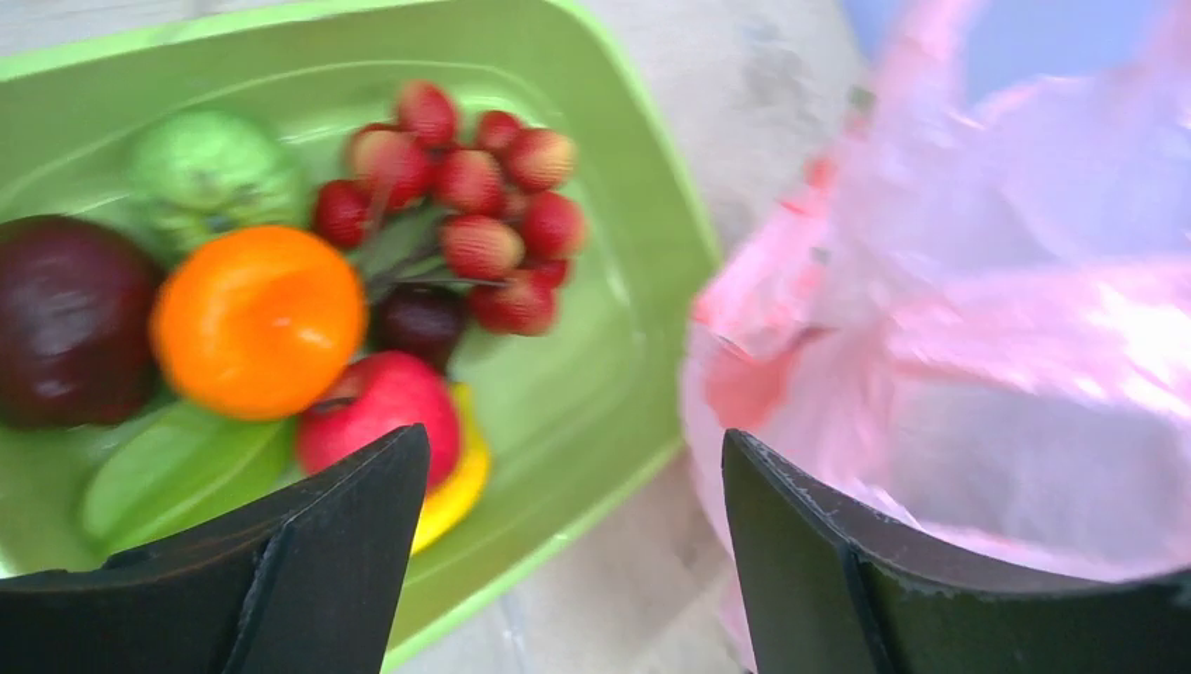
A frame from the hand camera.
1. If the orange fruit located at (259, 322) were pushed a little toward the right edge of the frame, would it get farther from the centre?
no
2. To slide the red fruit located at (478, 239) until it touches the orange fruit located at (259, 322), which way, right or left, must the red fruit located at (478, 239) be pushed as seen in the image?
left
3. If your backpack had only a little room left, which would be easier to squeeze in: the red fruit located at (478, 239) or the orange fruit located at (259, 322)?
the red fruit
